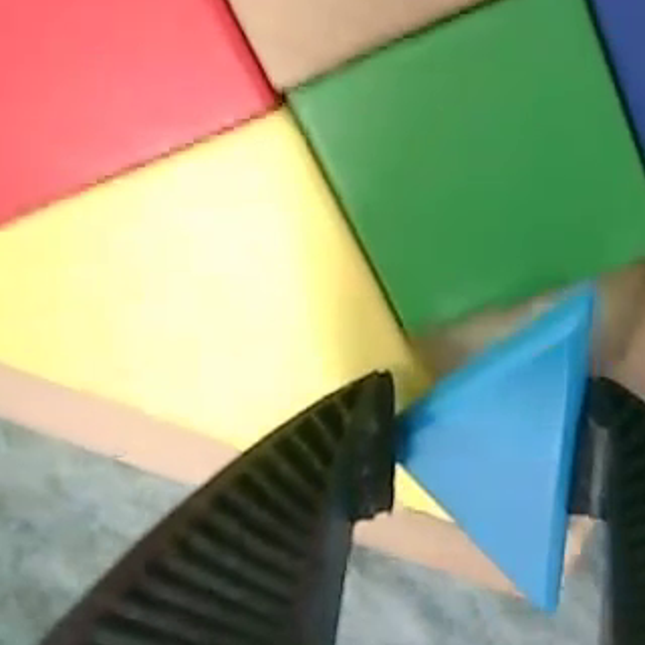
Looking at the picture, would you say the yellow triangle seen at (184, 285) is left or right of the light blue triangle seen at (506, 456)?
left
If the robot picked up the red triangle seen at (13, 21), would it need to carry it left or right to reach the yellow triangle seen at (184, 285)?
right
Getting the red triangle seen at (13, 21) to the green square means moving it which way on screen, right or left?
right
As seen in the frame, should the yellow triangle seen at (184, 285) be carried up or down to reach the light blue triangle seen at (506, 456)?
down
Compared with 15 mm, is the green square wider?
yes
